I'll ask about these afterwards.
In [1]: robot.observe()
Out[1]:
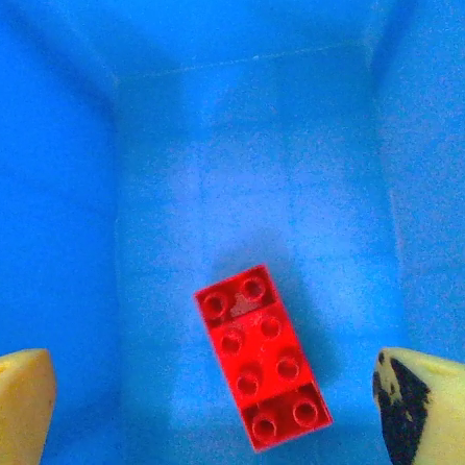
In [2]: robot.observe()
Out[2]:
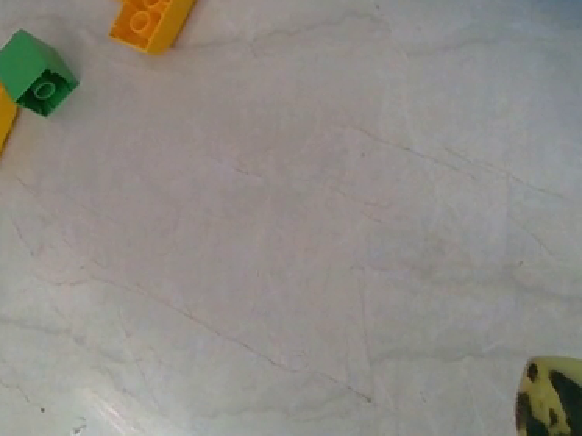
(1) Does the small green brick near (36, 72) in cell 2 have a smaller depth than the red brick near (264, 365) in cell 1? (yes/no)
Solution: no
